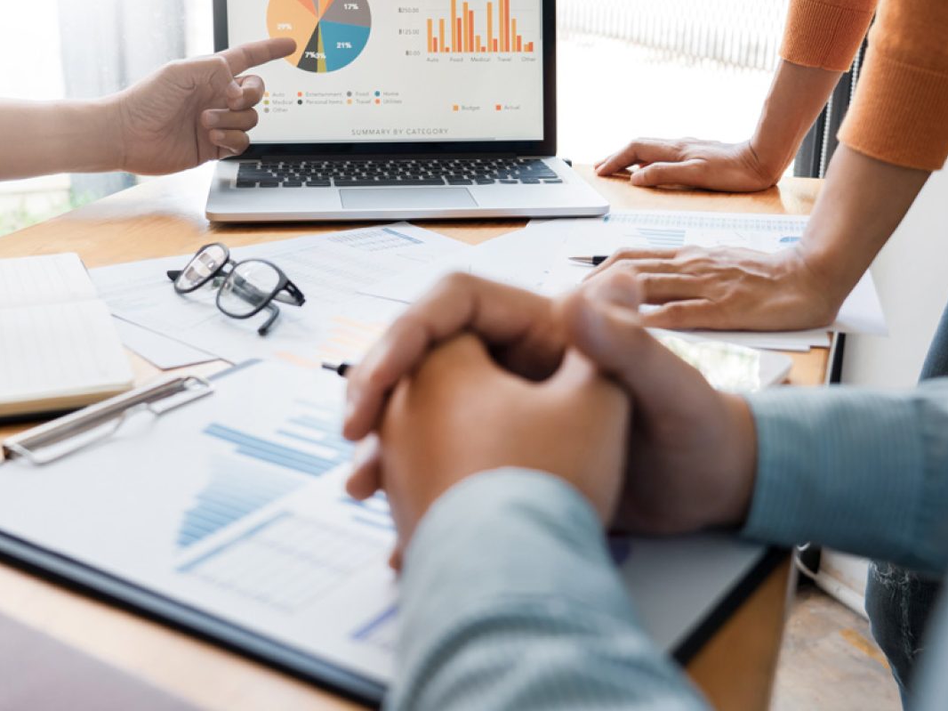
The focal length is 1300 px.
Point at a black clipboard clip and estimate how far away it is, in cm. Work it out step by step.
Location: (102, 419)
Edge pixels: (5, 456), (208, 381)
Span in the image = √((208 − 5)² + (456 − 381)²) = 216 px
Actual span ≈ 9.8 cm
Depth = focal length × actual span ÷ span in the image = 1300 × 9.8 ÷ 216 = 59.0 cm
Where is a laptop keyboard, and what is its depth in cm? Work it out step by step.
Location: (393, 173)
Edge pixels: (240, 173), (554, 173)
Span in the image = 554 − 240 = 314 px
Actual span ≈ 25.7 cm
Depth = focal length × actual span ÷ span in the image = 1300 × 25.7 ÷ 314 = 106.4 cm
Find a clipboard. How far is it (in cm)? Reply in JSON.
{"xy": [179, 610], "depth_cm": 47.0}
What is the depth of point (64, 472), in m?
0.557
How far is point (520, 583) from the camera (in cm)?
40.7
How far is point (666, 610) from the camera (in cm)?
47.2
